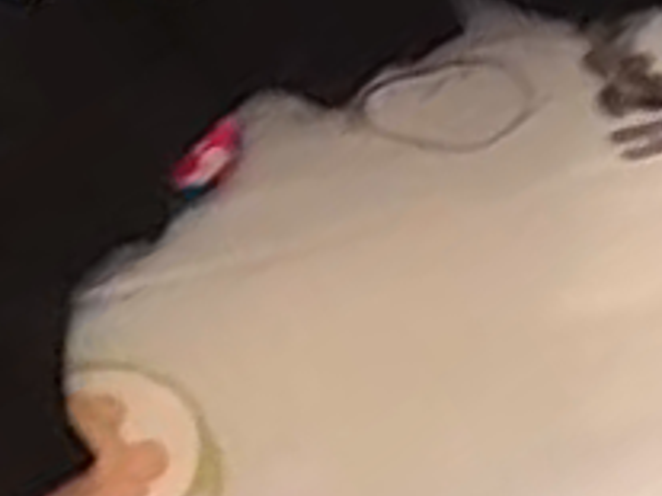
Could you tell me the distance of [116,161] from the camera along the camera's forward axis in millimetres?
1081

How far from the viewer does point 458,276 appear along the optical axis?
1.087m

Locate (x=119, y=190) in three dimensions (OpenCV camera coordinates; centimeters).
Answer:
(-11.4, -3.1, 108.1)

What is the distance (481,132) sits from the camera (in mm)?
1152

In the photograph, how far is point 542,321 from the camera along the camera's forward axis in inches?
41.73

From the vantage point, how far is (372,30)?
1.184 metres

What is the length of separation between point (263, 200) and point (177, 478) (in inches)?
7.45

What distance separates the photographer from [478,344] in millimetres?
1056

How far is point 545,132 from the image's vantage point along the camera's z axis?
114.7 cm

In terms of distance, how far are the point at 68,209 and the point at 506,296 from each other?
9.44 inches

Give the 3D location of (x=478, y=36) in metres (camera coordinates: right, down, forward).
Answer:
(0.088, -0.126, 1.179)

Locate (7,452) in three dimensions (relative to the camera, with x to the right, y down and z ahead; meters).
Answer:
(-0.163, 0.103, 1.008)

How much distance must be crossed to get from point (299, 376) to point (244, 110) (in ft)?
0.603

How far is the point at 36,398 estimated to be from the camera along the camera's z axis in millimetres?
1014

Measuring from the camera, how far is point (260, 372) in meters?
1.053
